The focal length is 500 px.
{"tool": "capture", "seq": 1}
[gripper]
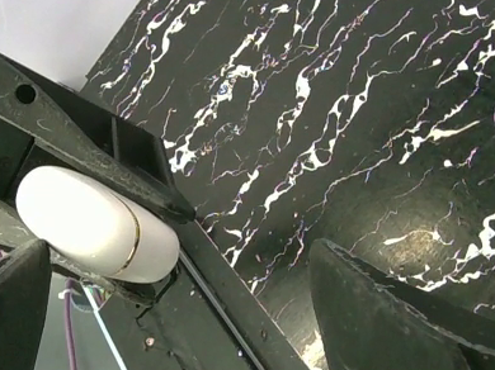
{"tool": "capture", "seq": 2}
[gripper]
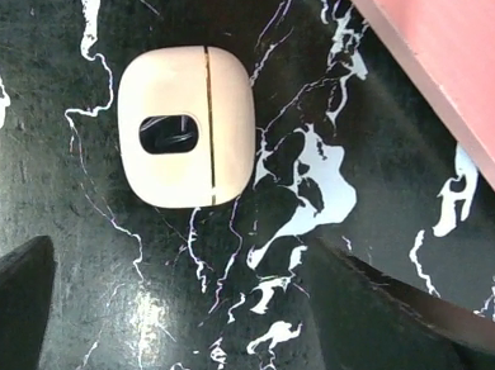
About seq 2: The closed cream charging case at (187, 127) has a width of 4.3 centimeters.
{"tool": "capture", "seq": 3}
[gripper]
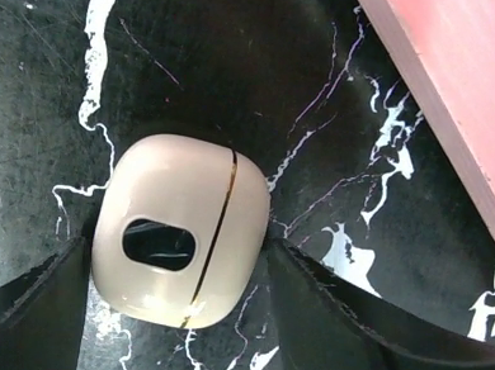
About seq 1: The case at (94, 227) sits 14.0 centimeters from the camera.
